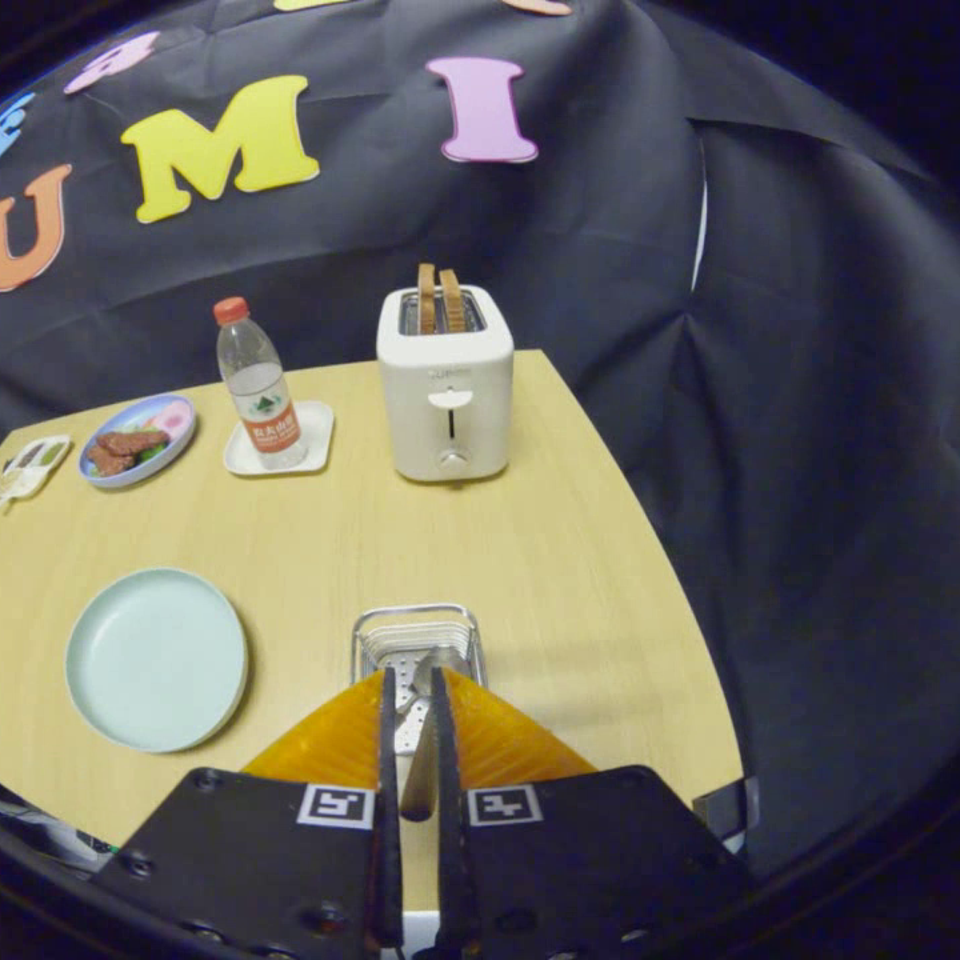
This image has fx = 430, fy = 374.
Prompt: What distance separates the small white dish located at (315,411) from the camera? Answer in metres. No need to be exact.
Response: Roughly 0.58 m from the viewpoint.

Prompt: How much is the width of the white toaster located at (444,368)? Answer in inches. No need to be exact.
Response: 4 in

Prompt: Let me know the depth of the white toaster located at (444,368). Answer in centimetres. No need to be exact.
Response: Estimated at 35 cm.

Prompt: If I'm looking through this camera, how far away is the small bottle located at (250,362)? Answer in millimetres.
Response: Depth: 387 mm.

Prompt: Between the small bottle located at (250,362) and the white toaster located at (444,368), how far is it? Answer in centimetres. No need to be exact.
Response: About 20 cm.

